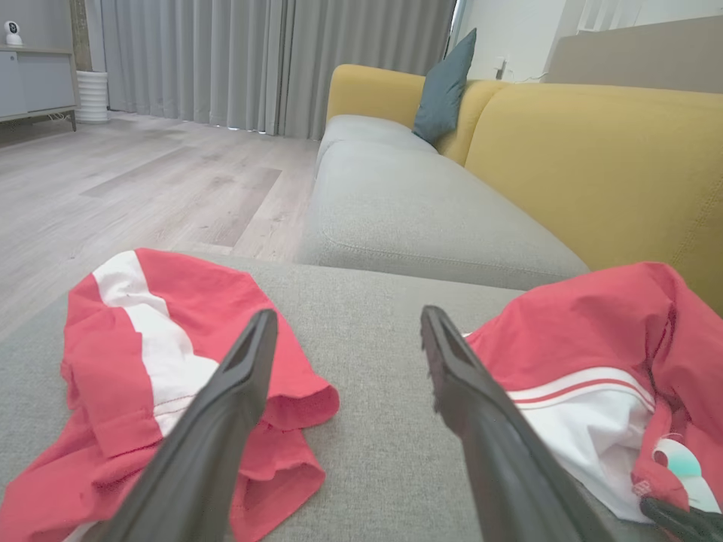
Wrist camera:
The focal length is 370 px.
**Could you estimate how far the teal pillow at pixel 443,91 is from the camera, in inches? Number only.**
70.1

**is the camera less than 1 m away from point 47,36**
nope

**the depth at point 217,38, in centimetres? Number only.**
318.4

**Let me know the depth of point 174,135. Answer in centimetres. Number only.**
278.7

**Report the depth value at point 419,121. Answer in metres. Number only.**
1.969

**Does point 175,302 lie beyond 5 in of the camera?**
yep

